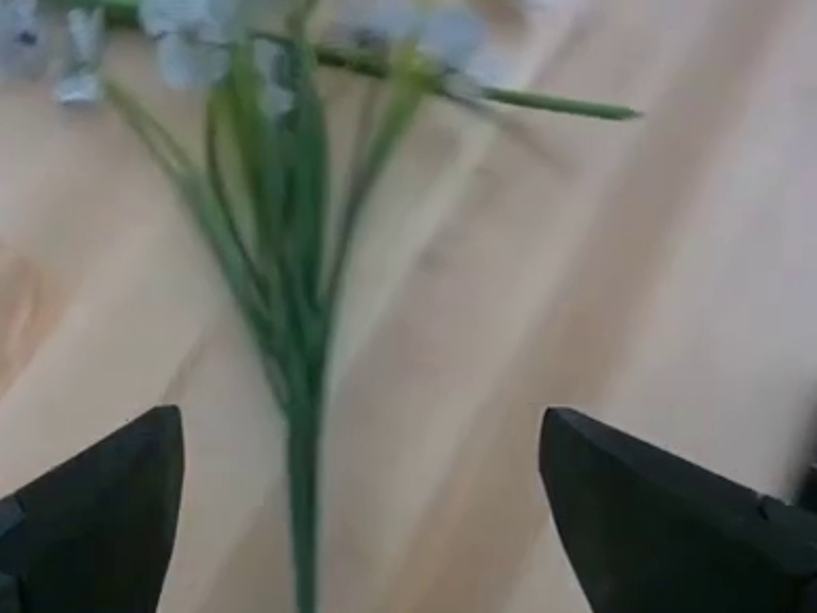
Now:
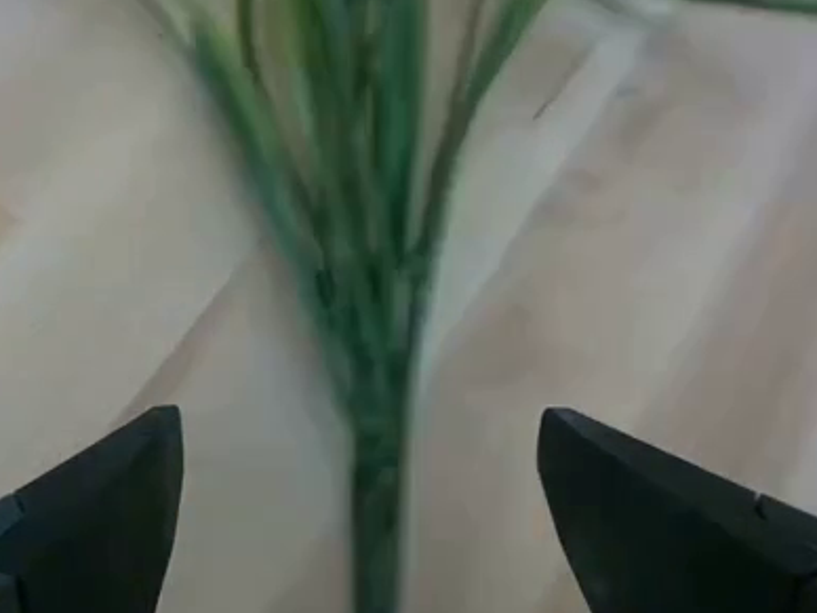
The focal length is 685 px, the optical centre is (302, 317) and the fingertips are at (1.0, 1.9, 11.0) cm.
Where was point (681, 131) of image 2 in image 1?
[521, 195]
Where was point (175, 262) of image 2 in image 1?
[174, 319]
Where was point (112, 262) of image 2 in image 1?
[136, 320]
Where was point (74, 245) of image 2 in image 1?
[112, 310]
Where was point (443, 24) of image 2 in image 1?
[352, 131]
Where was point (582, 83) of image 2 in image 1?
[453, 163]
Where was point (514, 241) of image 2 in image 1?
[401, 283]
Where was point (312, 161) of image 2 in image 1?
[256, 246]
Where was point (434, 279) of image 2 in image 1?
[338, 316]
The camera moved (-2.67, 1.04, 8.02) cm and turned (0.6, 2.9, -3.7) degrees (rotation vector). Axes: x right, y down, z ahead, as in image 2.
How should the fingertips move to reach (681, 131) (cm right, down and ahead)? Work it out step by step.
Same point in image 1: (521, 195)
Lens distortion: small
Corrected for the turn = (521, 195) rotated by (-0.6, -2.9, 3.7) degrees = (490, 217)
Disparity in x = 490 - 681 = -191 px
Pixels from centre = 490 - 302 = 188 px
Depth = (focal length * move right - pixels from centre * move ahead) / disparity = (685 * (-2.67) - 188 * 8.02) / (-191) = (-1828.95 - 1507.76) / (-191) = -3336.71 / (-191) = 17.5 cm
Right of the camera = (x - centre x) * depth / focal length = (681 - 302) * 17.5 / 685 = 9.7 cm
Down from the camera = (y - centre y) * depth / focal length = (131 - 317) * 17.5 / 685 = -4.8 cm
Offset = (right, down, depth) - fingertips = (9.7, -4.8, 17.5) - (1.0, 1.9, 11.0) = (8.7, -6.7, 6.5) cm
Is that point where the fingertips would close? no
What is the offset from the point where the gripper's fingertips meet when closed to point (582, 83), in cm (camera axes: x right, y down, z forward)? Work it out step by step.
Same point in image 1: (453, 163)
Lens distortion: small
Corrected for the turn = (453, 163) rotated by (-0.6, -2.9, 3.7) degrees = (426, 181)
Disparity in x = 426 - 582 = -156 px
Pixels from centre = 426 - 302 = 124 px
Depth = (focal length * move right - pixels from centre * move ahead) / disparity = (685 * (-2.67) - 124 * 8.02) / (-156) = (-1828.95 - 994.48) / (-156) = -2823.43 / (-156) = 18.1 cm
Right of the camera = (x - centre x) * depth / focal length = (582 - 302) * 18.1 / 685 = 7.4 cm
Down from the camera = (y - centre y) * depth / focal length = (83 - 317) * 18.1 / 685 = -6.2 cm
Offset = (right, down, depth) - fingertips = (7.4, -6.2, 18.1) - (1.0, 1.9, 11.0) = (6.4, -8.1, 7.1) cm
Is that point where the fingertips would close? no
